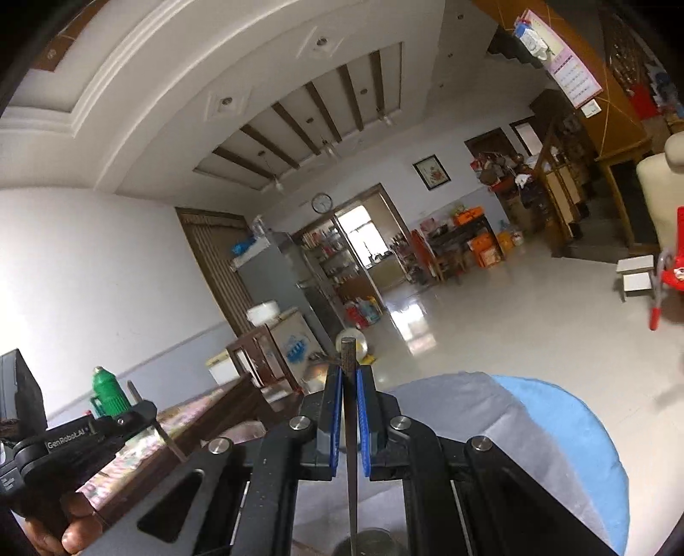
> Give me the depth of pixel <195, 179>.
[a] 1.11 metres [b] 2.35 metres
b
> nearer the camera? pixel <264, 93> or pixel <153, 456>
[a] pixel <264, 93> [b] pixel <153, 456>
b
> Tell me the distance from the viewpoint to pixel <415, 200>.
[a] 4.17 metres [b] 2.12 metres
a
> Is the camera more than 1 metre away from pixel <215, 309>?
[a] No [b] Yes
b
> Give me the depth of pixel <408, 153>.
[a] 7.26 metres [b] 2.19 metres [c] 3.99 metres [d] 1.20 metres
c
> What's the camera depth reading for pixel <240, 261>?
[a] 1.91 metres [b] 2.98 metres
b
